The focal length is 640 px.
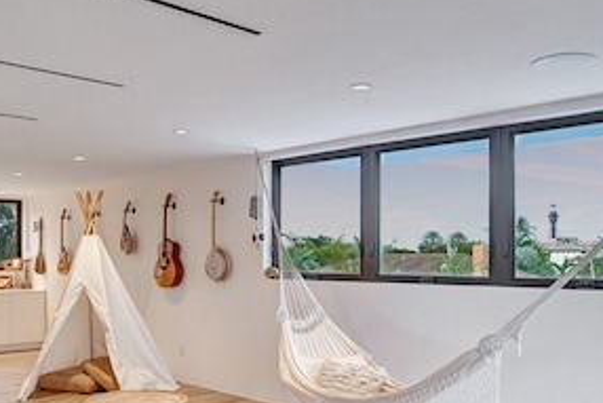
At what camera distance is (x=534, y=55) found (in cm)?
292

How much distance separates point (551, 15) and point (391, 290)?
2.51m

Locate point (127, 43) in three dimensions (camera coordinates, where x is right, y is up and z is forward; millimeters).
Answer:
(-726, 649, 2703)

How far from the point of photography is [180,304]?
623 cm

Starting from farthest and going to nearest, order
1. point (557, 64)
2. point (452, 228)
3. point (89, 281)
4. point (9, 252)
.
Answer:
1. point (9, 252)
2. point (89, 281)
3. point (452, 228)
4. point (557, 64)

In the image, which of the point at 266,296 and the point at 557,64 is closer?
the point at 557,64

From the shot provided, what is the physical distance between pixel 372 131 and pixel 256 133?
833 mm

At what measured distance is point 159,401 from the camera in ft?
13.6

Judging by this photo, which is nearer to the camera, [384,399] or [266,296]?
[384,399]

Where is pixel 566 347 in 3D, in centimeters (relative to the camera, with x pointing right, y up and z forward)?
(152, -84, 365)

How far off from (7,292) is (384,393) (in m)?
6.39

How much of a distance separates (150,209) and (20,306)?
113 inches

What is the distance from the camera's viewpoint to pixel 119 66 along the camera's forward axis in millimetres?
3014

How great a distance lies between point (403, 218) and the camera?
4.64 metres

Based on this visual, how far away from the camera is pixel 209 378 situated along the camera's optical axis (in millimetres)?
5865

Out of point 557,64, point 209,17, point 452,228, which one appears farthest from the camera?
point 452,228

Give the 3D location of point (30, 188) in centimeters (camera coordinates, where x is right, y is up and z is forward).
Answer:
(-343, 14, 806)

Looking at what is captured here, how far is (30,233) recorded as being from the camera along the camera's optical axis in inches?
349

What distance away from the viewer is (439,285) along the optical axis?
14.0 ft

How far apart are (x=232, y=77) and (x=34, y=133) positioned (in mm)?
2086

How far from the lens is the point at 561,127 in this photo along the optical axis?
3.88 meters

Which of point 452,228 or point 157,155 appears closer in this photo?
point 452,228

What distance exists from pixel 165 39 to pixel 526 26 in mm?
1431
